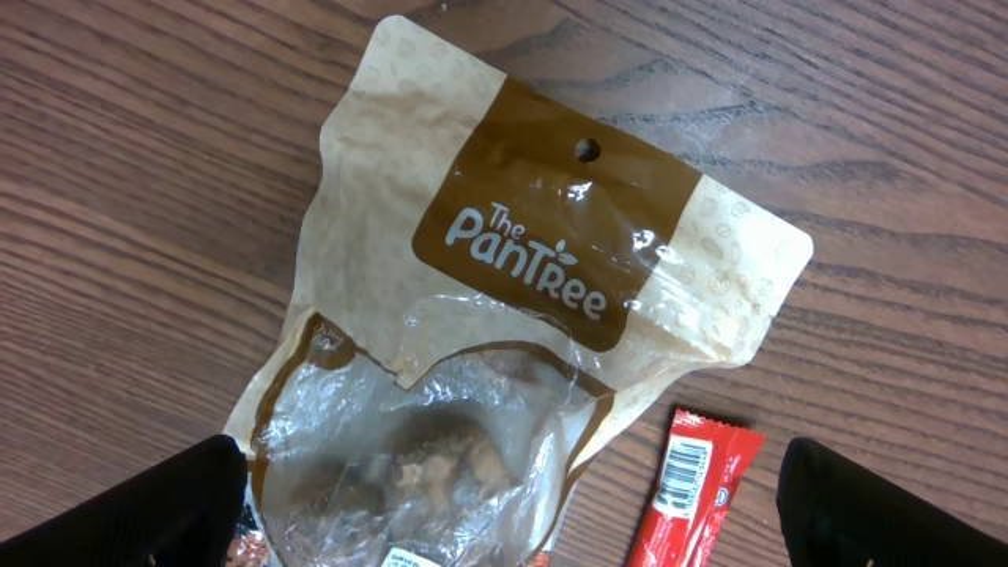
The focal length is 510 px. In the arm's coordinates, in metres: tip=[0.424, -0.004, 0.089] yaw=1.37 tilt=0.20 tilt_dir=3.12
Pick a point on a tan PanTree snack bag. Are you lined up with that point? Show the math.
Tan PanTree snack bag: pixel (537, 270)
Where the gripper would land: (510, 338)
Offset right in the image ≈ 0.008 m
Offset up in the image ≈ 0.021 m
Image right, in the arm's axes = (cos(yaw), sin(yaw)) = (cos(1.37), sin(1.37)) = (0.199, 0.980)
Image up, in the arm's axes = (-sin(yaw), cos(yaw)) = (-0.980, 0.199)
Move = offset right · image right + offset up · image up = 0.008 · (0.199, 0.980) + 0.021 · (-0.980, 0.199) = (-0.019, 0.012) m
New position = tip + move = (0.424, -0.004) + (-0.019, 0.012) = (0.405, 0.008) m
Distance to move = √((-0.019)² + 0.012²) = 0.022 m
Lined up (within 0.02 m)? 0.022 ≥ 0.02, so no
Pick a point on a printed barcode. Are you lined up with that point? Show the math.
Printed barcode: pixel (687, 457)
Where the gripper would land: (510, 338)
Offset right in the image ≈ 0.066 m
Offset up in the image ≈ -0.053 m
Image right, in the arm's axes = (cos(yaw), sin(yaw)) = (cos(1.37), sin(1.37)) = (0.199, 0.980)
Image up, in the arm's axes = (-sin(yaw), cos(yaw)) = (-0.980, 0.199)
Move = offset right · image right + offset up · image up = 0.066 · (0.199, 0.980) + (-0.053) · (-0.980, 0.199) = (0.065, 0.054) m
New position = tip + move = (0.424, -0.004) + (0.065, 0.054) = (0.489, 0.050) m
Distance to move = √(0.065² + 0.054²) = 0.085 m
Lined up (within 0.02 m)? 0.085 ≥ 0.02, so no
